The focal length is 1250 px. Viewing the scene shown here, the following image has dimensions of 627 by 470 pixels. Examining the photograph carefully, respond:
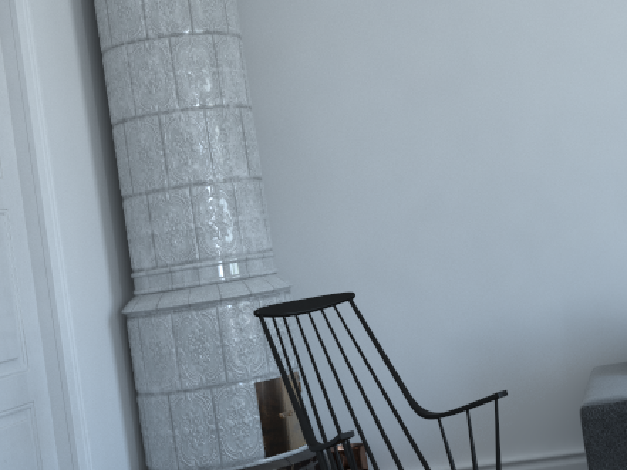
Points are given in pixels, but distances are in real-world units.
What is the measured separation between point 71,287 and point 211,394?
70 centimetres

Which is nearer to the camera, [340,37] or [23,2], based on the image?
[23,2]

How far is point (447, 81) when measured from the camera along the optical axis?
18.3 feet

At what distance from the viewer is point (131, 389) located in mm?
5519

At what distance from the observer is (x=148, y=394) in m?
5.35

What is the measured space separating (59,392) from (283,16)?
1981mm

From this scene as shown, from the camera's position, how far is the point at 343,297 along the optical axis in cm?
438

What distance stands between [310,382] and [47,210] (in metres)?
1.51

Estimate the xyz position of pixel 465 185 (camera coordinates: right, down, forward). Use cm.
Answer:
(68, -22, 558)

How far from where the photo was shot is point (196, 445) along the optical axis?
522 centimetres

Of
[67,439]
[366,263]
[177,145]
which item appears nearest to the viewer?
[67,439]

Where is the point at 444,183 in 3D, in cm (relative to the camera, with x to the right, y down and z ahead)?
(59, -23, 561)

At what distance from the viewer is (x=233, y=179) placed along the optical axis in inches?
210

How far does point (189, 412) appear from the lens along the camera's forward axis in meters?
5.22

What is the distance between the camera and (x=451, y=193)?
220 inches

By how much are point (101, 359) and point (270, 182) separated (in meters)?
1.13

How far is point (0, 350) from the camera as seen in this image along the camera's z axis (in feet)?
15.3

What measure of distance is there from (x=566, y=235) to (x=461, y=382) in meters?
0.81

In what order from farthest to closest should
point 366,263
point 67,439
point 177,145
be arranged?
1. point 366,263
2. point 177,145
3. point 67,439

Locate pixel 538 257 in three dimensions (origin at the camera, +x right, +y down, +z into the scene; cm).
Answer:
(100, 10, 550)

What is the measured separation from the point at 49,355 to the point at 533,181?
84.8 inches

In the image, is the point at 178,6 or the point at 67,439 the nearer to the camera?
the point at 67,439
